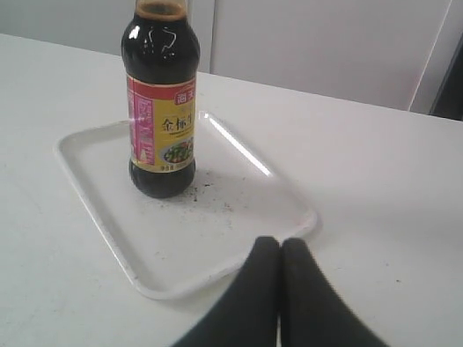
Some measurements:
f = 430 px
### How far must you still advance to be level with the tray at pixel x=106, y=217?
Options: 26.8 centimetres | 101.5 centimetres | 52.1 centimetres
26.8 centimetres

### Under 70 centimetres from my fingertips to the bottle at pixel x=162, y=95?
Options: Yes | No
Yes

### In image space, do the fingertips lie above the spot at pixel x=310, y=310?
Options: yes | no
yes

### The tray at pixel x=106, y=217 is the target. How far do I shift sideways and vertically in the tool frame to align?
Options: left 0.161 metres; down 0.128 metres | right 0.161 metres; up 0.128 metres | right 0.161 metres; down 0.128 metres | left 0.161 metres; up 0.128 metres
left 0.161 metres; down 0.128 metres

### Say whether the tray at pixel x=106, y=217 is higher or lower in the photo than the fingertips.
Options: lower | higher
higher

